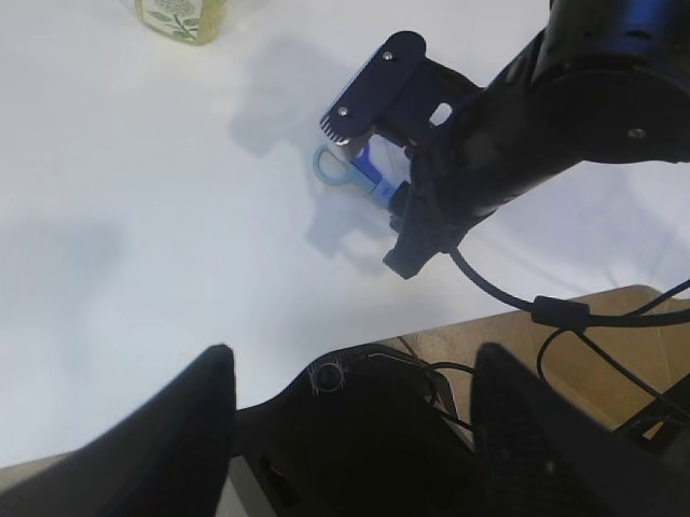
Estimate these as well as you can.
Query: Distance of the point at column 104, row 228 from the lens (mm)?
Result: 360 millimetres
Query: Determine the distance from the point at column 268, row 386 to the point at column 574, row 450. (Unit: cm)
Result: 32 centimetres
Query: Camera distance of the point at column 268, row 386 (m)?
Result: 0.38 metres
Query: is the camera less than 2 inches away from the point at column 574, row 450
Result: no
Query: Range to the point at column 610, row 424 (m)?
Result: 1.28 metres
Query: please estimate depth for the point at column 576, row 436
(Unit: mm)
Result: 80 millimetres
